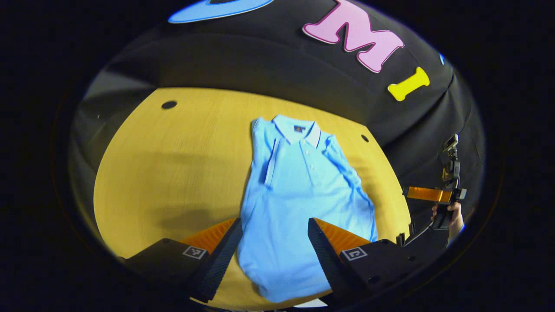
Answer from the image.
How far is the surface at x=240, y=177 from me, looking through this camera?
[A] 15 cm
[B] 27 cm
B

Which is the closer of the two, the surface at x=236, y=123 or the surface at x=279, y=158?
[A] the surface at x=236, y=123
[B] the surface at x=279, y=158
B

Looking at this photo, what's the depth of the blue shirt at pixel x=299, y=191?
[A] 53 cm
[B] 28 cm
B

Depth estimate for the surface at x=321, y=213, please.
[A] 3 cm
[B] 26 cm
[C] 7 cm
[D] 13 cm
B

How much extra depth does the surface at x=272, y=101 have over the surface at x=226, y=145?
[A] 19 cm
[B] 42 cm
A

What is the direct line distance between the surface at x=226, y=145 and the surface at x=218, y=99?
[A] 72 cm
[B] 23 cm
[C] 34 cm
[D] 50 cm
B

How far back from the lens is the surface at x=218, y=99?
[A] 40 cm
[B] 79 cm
A

